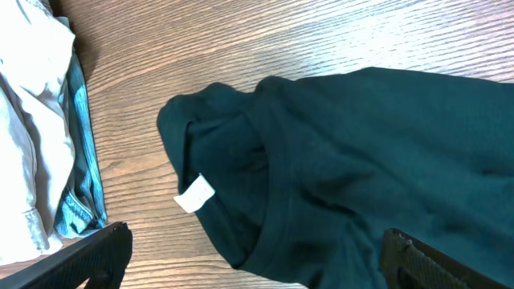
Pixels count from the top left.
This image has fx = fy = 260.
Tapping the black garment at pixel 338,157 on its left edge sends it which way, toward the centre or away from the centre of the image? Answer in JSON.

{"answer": "away from the centre"}

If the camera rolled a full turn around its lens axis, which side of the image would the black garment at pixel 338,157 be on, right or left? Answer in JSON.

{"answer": "right"}

